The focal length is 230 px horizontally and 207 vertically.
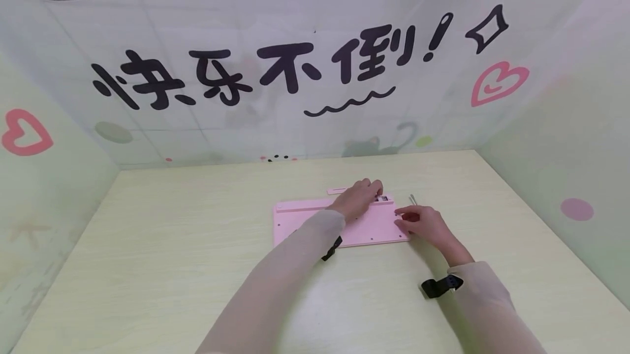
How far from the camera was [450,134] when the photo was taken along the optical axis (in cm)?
60.9

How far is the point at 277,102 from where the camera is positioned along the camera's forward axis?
461 mm

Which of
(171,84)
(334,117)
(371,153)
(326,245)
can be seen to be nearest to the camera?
(326,245)

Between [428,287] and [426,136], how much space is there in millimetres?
408

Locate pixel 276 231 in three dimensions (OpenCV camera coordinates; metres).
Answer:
(-0.079, 0.126, 0.463)

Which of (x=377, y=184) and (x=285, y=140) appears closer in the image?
(x=377, y=184)

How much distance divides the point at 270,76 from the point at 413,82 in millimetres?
294

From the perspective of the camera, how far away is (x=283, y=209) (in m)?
0.493

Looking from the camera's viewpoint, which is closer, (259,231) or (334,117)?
(259,231)

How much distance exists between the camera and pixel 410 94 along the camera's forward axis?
50.4cm

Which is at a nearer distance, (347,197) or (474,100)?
(347,197)

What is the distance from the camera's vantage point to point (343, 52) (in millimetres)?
390

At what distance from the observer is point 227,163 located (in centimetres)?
60.3

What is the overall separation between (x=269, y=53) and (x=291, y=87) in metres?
0.075

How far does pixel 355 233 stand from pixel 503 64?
0.486 metres

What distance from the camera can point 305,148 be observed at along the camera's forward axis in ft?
1.986

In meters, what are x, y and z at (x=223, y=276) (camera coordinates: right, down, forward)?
(-0.156, 0.189, 0.386)

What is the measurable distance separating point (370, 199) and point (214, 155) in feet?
1.283

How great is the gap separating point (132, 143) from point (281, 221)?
1.268ft

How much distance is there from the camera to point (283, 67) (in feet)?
1.308

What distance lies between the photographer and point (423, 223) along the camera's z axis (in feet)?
1.408

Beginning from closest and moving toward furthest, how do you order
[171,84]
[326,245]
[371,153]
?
[326,245] < [171,84] < [371,153]

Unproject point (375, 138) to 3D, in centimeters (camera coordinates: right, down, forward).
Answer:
(15.4, -10.9, 59.4)
